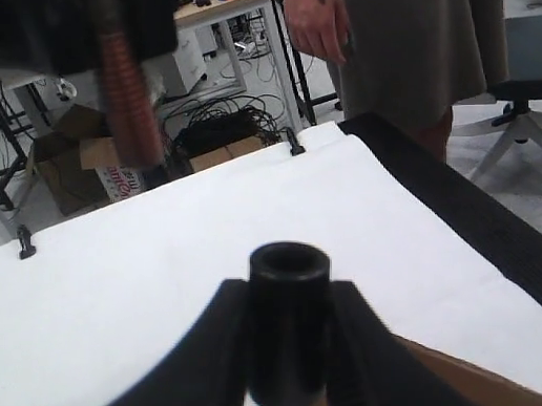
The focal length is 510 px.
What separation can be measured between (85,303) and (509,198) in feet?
4.790

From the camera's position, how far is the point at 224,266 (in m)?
0.602

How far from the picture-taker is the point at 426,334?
45.4 centimetres

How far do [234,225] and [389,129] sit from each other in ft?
0.917

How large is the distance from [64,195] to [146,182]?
0.413 meters

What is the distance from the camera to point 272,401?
4.47 inches

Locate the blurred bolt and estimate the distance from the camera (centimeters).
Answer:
(124, 88), 10.0 centimeters

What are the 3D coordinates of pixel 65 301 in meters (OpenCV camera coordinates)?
(-0.241, 0.115, 0.629)

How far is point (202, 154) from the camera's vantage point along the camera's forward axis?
85.52 inches

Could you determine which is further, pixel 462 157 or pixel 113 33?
pixel 462 157

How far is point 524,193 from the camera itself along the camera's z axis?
5.491 ft

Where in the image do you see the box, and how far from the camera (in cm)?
(500, 398), 36.1 cm

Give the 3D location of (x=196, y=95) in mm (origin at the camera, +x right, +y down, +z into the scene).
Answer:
(-463, -671, 3220)

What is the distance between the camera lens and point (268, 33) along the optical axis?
6.285ft

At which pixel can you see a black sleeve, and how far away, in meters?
[288, 338], 0.106 meters

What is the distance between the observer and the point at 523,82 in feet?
4.671

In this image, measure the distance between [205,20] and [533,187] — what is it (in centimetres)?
123.6

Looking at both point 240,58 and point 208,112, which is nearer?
point 208,112

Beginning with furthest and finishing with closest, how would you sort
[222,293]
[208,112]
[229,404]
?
[208,112] → [222,293] → [229,404]

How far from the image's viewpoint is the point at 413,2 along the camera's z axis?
0.802m
